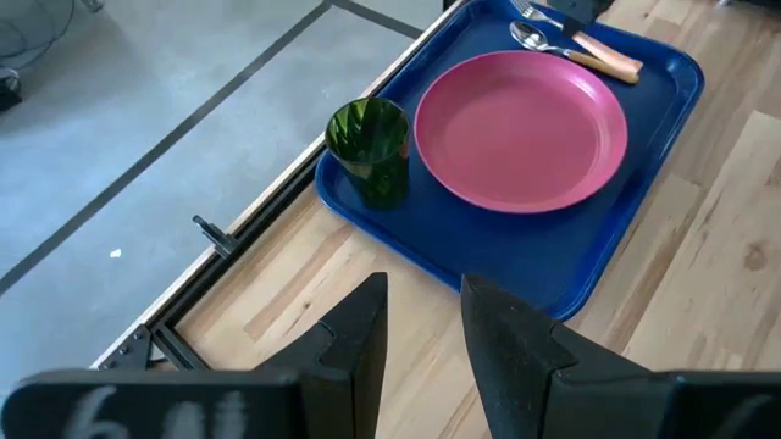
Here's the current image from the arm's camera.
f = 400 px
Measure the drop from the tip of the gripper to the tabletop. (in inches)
12.7 in

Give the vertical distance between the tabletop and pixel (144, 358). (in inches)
0.9 in

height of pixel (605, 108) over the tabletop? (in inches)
1.3 in

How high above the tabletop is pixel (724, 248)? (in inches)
0.0 in

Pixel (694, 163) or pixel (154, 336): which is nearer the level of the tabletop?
Pixel (694, 163)

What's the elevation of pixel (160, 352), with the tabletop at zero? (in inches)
0.8 in

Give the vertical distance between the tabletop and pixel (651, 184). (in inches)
0.6 in

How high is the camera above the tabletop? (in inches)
16.9 in

